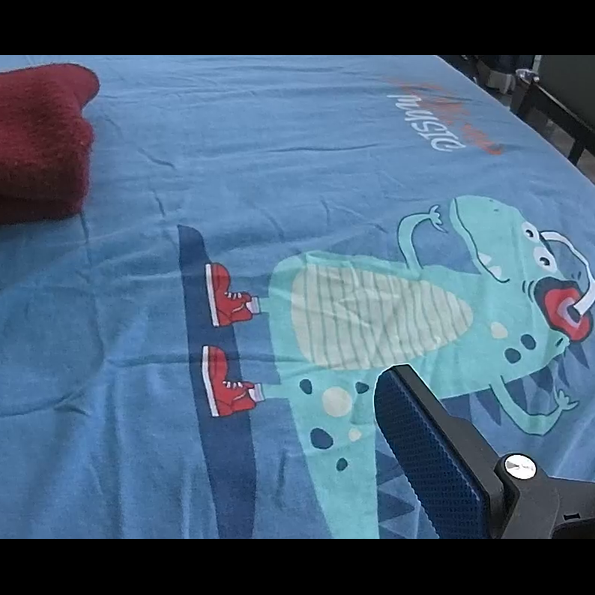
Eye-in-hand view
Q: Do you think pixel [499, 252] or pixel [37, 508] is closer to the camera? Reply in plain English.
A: Pixel [37, 508] is the nearer one.
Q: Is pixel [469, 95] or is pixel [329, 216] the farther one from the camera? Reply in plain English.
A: Pixel [469, 95] lies farther out.
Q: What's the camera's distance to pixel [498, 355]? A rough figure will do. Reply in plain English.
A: Approximately 32 cm.
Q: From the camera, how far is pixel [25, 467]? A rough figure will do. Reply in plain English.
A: That's 21 cm.
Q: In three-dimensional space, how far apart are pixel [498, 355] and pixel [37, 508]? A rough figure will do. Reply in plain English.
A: Somewhere around 31 cm.
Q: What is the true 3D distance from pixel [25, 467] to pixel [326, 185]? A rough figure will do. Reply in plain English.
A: About 33 cm, straight-line.
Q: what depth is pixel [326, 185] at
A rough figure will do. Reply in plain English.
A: It's about 42 cm away.
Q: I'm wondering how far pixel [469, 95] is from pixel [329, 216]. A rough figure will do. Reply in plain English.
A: Straight line: 43 cm.
